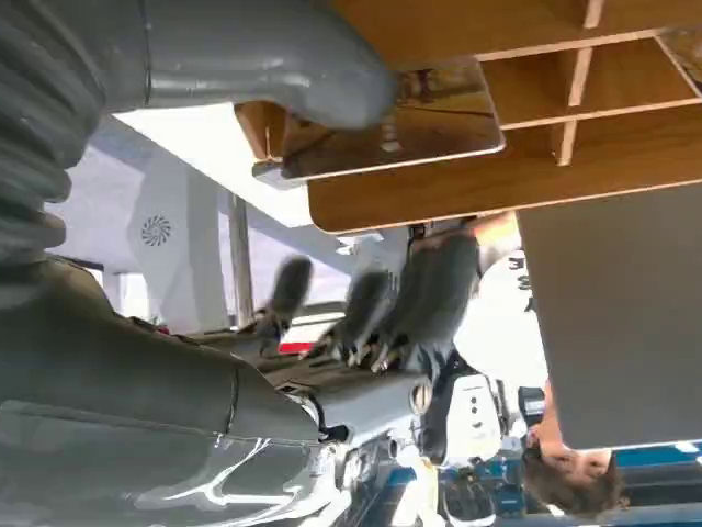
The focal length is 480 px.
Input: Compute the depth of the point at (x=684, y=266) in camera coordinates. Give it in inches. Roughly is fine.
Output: 10 inches
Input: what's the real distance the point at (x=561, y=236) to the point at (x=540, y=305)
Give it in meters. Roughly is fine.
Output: 0.05 meters
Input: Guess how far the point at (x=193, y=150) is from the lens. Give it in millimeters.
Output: 423 millimeters
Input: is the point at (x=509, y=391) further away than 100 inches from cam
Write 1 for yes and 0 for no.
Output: 0
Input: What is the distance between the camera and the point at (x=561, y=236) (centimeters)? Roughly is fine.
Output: 28 centimeters
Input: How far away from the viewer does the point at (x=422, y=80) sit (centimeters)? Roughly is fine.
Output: 13 centimeters
